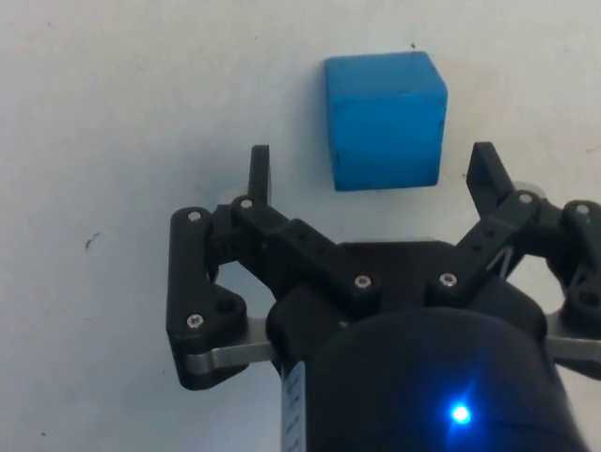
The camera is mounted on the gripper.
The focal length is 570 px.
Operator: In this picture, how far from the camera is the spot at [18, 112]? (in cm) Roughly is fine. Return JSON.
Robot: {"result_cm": 30}
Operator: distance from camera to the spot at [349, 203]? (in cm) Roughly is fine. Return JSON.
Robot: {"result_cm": 34}
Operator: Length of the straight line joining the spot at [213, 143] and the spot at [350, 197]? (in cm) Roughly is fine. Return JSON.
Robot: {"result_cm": 8}
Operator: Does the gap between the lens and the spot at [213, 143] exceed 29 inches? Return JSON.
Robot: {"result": false}
